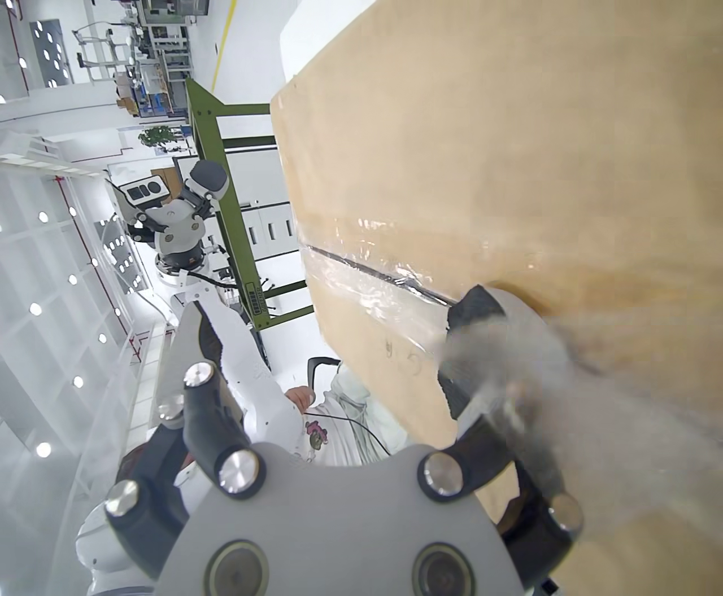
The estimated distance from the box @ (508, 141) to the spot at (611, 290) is 4.6 cm.
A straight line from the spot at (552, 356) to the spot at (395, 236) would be 8.1 cm long.
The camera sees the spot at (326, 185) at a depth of 17.2 cm.
